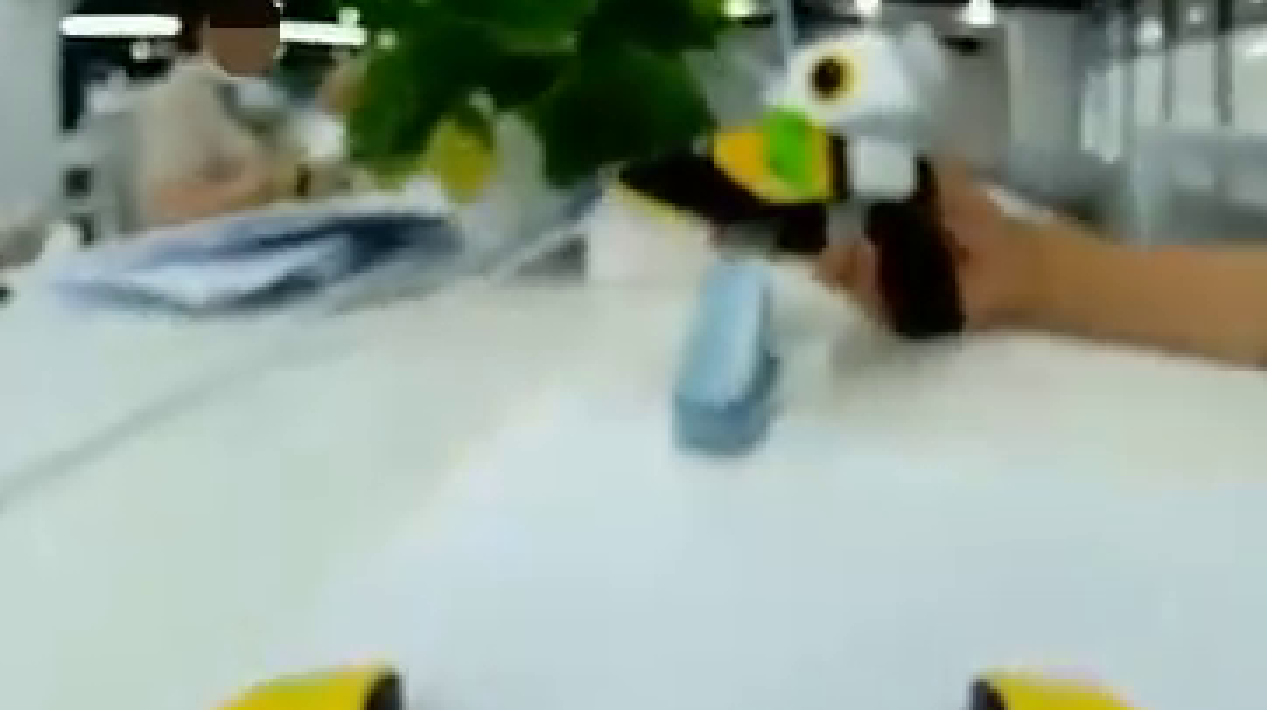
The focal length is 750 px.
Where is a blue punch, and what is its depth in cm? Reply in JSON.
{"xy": [726, 351], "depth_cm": 21.7}
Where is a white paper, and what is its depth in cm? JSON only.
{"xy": [750, 666], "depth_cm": 13.6}
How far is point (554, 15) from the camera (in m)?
0.42
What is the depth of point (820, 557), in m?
0.17
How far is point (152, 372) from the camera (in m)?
0.29
